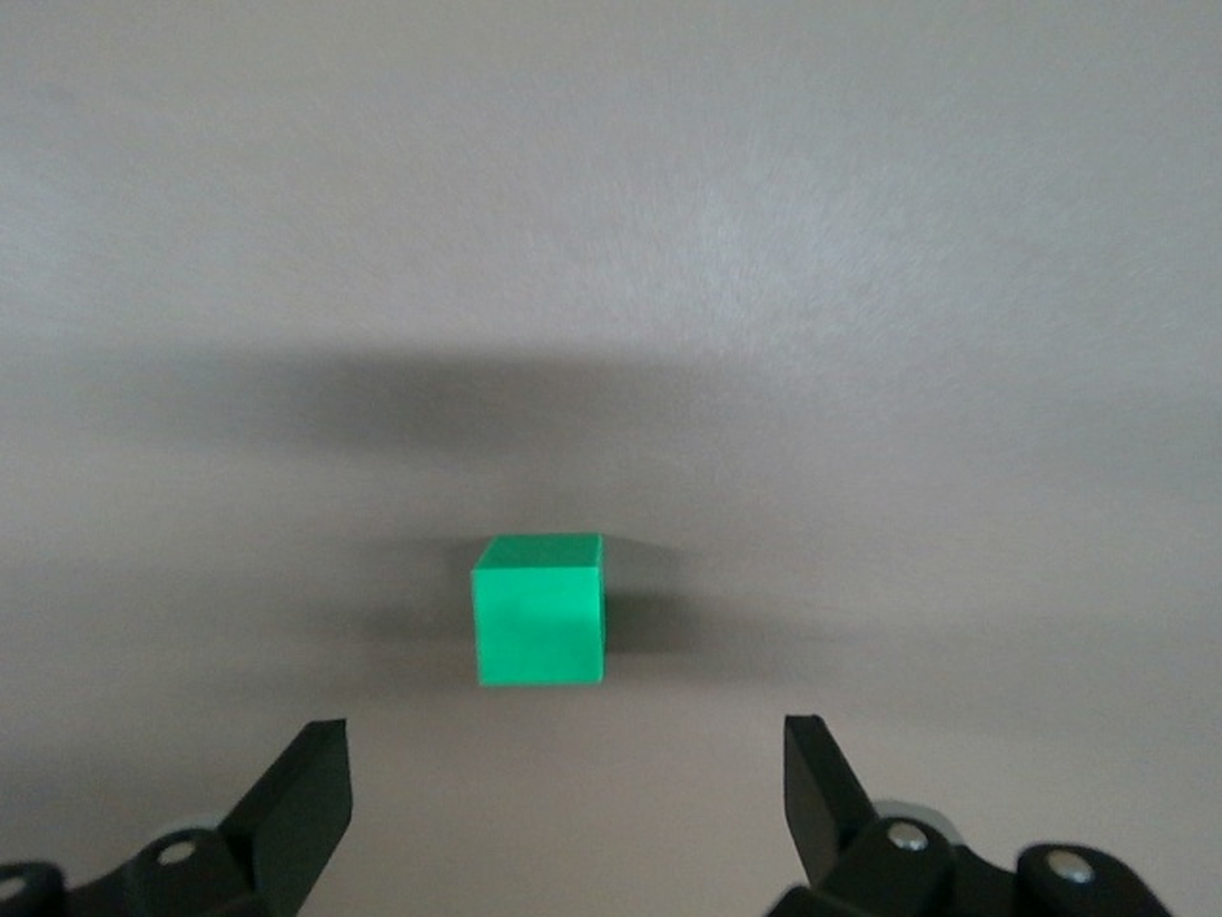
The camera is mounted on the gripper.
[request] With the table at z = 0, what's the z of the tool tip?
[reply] 0.075 metres.
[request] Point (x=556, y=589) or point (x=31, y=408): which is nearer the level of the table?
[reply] Point (x=31, y=408).
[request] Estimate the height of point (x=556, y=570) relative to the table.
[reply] 0.034 metres.
